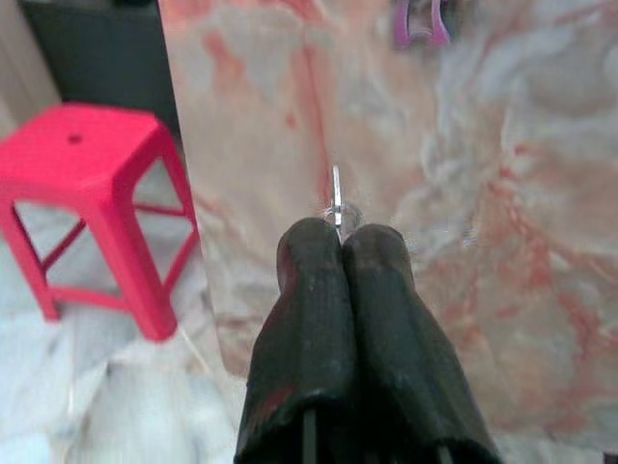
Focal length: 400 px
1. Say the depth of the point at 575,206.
302 millimeters.
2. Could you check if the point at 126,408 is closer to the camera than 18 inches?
No.
